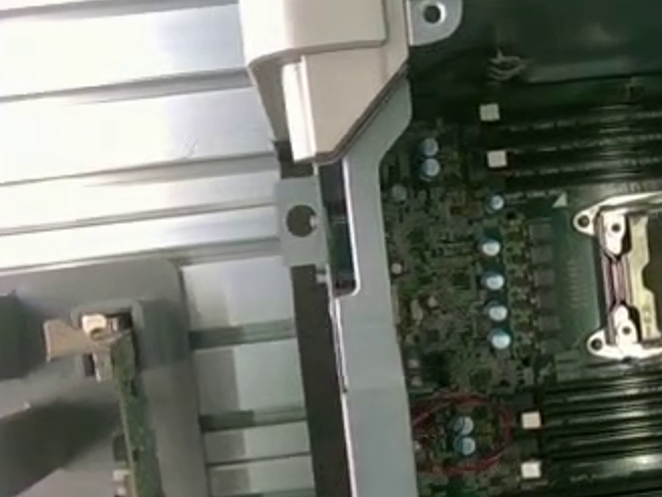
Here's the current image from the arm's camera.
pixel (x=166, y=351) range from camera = 14.4 in
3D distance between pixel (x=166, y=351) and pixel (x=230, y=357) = 1.2 in
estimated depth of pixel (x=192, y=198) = 14.9 in
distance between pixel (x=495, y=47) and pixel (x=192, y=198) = 6.3 in
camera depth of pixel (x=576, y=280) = 14.0 in
